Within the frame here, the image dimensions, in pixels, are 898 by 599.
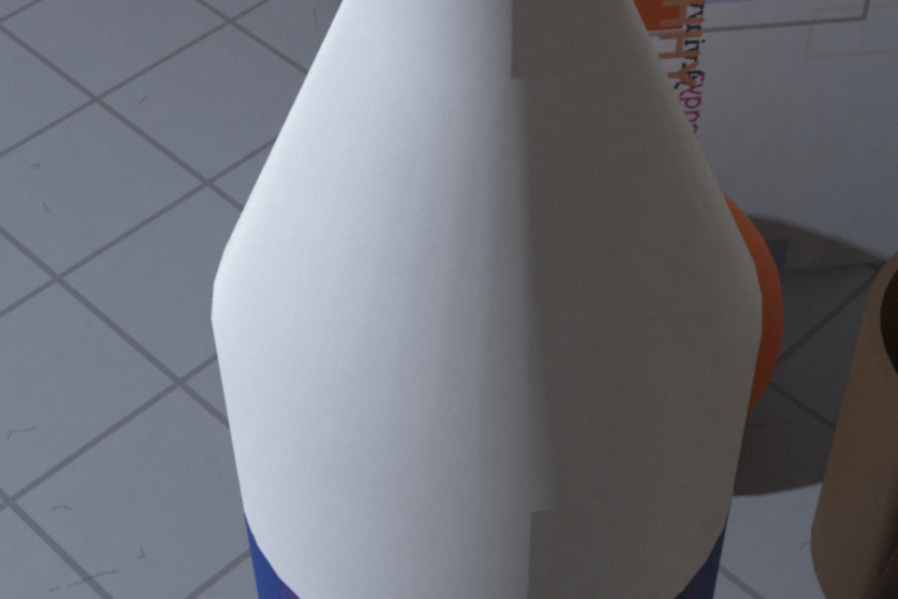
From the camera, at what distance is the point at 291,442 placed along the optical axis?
0.216m

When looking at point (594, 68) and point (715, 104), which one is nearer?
point (594, 68)

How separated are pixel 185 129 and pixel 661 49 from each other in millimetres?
177

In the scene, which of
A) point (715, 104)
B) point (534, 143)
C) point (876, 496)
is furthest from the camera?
point (715, 104)

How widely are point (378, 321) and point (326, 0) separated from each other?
397 mm

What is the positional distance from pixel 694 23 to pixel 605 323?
0.236 m

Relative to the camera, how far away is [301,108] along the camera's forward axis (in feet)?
0.687

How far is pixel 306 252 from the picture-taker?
8.15 inches

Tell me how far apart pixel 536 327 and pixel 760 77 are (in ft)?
0.839

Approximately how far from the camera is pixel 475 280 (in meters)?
0.197

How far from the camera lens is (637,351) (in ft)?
0.677

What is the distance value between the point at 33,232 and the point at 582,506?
1.090ft

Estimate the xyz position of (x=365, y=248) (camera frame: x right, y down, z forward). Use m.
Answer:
(-0.010, -0.006, 0.200)

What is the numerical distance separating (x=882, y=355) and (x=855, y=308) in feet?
0.409

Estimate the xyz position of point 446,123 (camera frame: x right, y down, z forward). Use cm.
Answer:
(0.0, -2.0, 19.0)

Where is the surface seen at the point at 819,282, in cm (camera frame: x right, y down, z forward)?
(10.7, -0.5, 49.1)

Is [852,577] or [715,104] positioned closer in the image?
[852,577]

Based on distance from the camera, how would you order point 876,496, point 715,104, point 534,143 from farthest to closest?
point 715,104 → point 876,496 → point 534,143

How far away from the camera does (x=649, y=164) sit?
0.201 meters

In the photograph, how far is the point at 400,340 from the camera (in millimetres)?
202

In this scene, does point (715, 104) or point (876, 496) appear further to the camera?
point (715, 104)

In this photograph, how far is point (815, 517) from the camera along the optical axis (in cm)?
42.6

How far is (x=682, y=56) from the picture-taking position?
430 millimetres
